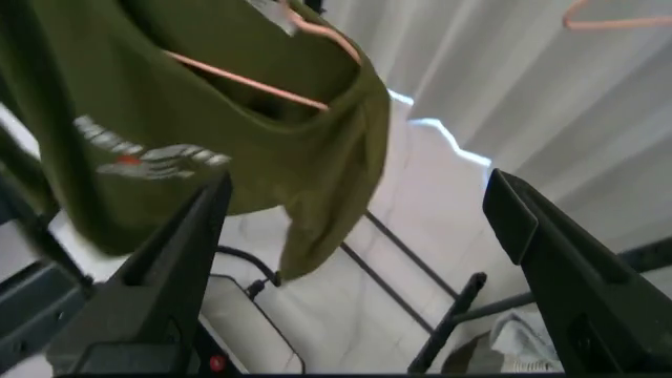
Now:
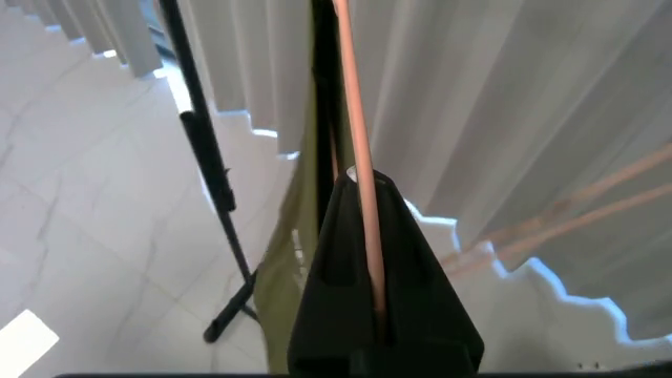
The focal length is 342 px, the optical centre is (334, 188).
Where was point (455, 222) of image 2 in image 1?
[490, 161]
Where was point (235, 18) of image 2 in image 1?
out of view
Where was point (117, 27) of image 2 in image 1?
out of view
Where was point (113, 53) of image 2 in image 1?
out of view
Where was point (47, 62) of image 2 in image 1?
out of view
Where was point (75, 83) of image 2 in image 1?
out of view
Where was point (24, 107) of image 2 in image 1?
out of view
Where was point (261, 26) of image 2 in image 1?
out of view
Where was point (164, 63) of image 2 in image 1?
out of view
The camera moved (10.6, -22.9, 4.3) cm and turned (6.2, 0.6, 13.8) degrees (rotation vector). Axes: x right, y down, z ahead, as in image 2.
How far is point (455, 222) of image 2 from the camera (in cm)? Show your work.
In image 1: (490, 161)
Lens distortion: small
With the camera's turn undone = (490, 161) rotated by (-6.2, -0.6, -13.8) degrees = (478, 162)
Disparity in y = 162 - 222 = -60 px
Pixels from centre = 162 - 188 = -26 px
Depth = (focal length · move down - pixels from centre · move ahead) / disparity = (342 · (-22.9) - (-26) · 4.3) / (-60) = (-7831.8 - (-111.8)) / (-60) = -7720 / (-60) = 128.7 cm
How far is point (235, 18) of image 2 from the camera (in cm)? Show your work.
In image 1: out of view, so can't triangulate
Estimated depth ≈ 116.7 cm
